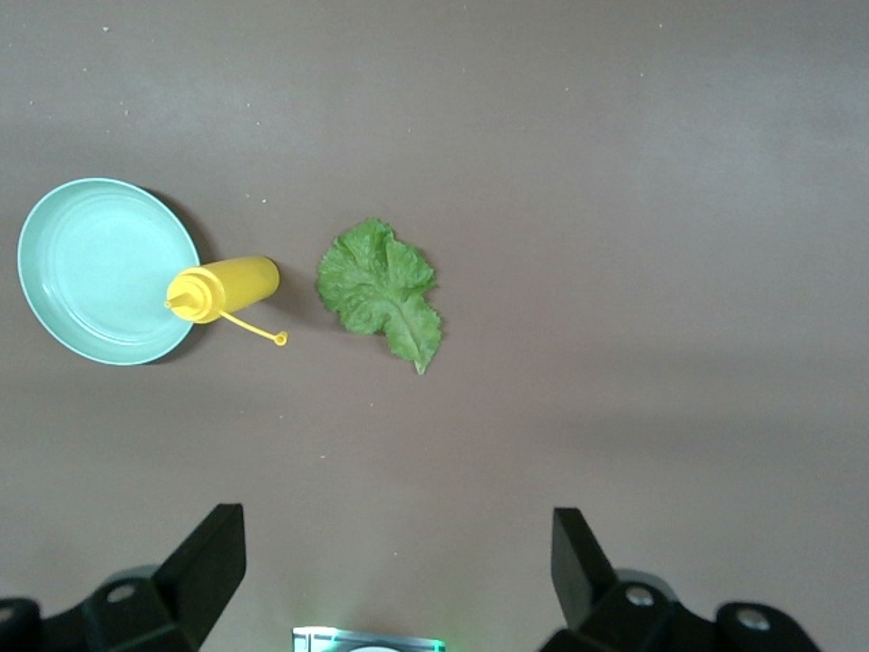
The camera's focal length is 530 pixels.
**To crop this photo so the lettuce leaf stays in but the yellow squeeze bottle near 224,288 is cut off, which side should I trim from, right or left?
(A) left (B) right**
(A)

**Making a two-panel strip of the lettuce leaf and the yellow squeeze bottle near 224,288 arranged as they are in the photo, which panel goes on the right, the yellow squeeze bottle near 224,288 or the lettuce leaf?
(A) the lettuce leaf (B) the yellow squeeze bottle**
(A)

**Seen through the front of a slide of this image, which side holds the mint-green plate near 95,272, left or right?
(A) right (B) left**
(B)

